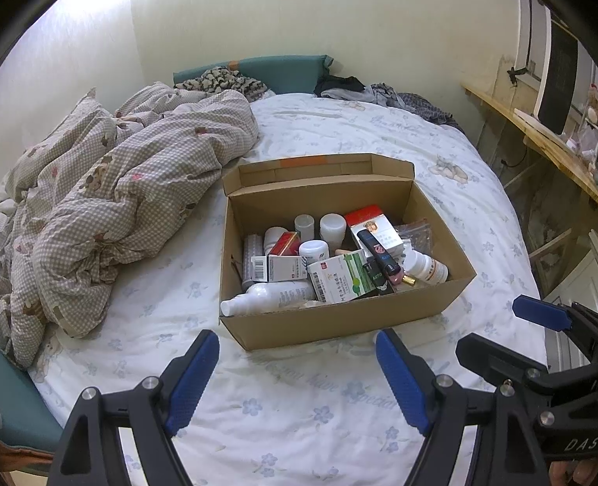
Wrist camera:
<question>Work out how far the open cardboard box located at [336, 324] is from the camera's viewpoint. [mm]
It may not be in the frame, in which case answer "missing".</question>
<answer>246 millimeters.</answer>
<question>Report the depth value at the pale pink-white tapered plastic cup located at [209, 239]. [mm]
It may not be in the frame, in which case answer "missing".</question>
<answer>missing</answer>
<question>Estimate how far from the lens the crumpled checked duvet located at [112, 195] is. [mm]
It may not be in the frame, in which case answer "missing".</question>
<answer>312 millimeters.</answer>
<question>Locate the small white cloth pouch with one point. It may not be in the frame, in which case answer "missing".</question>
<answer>missing</answer>
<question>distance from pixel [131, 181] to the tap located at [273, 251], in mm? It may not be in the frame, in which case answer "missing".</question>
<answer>missing</answer>
